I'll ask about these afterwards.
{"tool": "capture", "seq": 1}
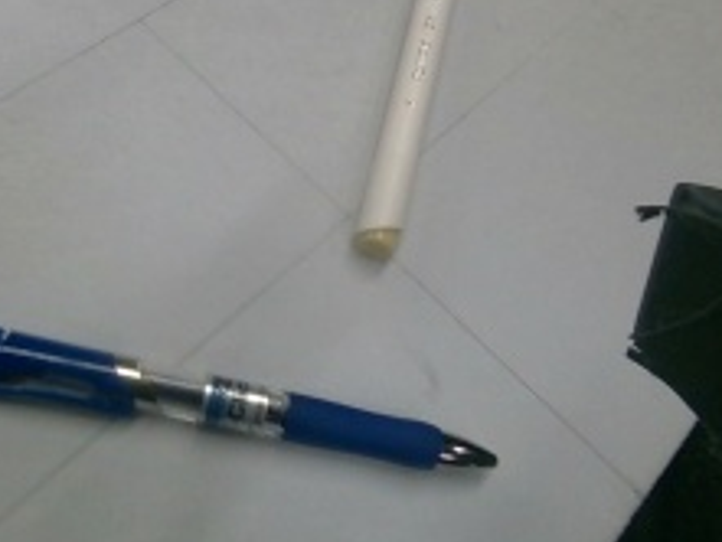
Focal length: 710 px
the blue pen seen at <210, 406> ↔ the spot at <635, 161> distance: 17 centimetres
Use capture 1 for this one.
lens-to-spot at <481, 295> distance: 21 centimetres
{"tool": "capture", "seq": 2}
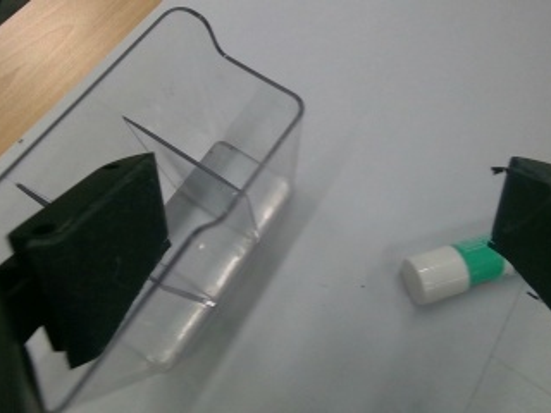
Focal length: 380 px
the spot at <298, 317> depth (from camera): 20 centimetres
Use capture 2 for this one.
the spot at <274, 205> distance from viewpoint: 22 centimetres
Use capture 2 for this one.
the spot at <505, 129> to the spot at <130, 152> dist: 24 centimetres
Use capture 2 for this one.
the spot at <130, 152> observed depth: 24 centimetres
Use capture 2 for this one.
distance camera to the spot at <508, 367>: 19 centimetres
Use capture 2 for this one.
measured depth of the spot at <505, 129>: 23 centimetres
